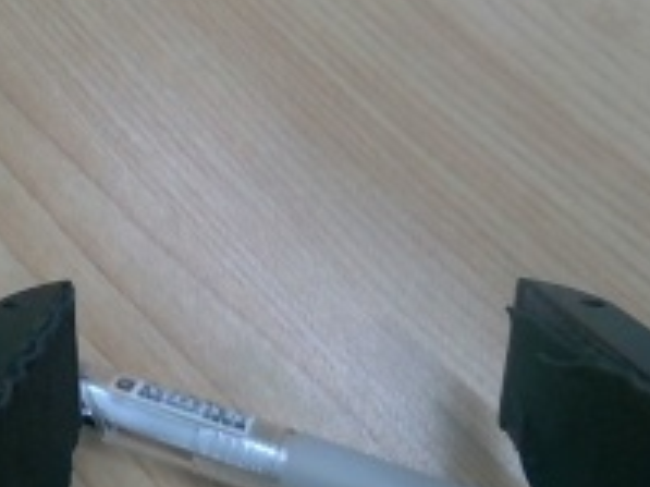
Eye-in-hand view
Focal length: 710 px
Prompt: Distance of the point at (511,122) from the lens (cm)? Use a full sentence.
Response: The point at (511,122) has a depth from the camera of 15 cm.

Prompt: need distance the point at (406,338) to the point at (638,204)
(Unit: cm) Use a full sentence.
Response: The distance from the point at (406,338) to the point at (638,204) is 5 cm.

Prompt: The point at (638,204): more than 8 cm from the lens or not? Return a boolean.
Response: True

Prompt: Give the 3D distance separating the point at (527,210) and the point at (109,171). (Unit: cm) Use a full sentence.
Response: A straight line from the point at (527,210) to the point at (109,171) would be 8 cm long.

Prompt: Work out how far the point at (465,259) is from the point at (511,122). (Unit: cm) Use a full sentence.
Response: The point at (511,122) lies at a distance from the point at (465,259) of about 3 cm.

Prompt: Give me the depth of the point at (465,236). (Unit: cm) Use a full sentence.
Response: The distance between the lens and the point at (465,236) is 14 cm.

